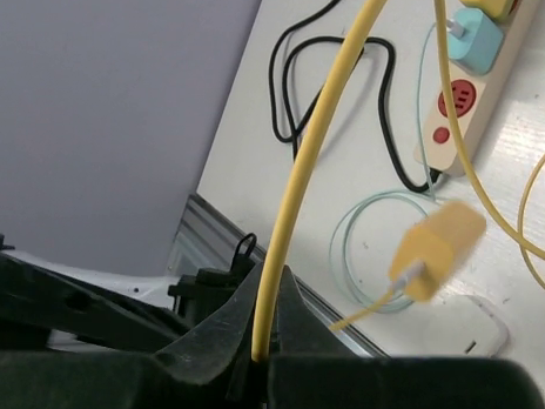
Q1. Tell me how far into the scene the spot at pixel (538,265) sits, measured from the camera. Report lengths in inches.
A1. around 14.6 in

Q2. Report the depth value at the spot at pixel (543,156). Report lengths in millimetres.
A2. around 381 mm

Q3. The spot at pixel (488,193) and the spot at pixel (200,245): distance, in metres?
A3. around 0.492 m

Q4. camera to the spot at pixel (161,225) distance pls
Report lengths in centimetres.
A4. around 82.9 cm

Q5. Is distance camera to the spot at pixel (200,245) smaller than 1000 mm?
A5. yes

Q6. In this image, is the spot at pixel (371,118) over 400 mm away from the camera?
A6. yes

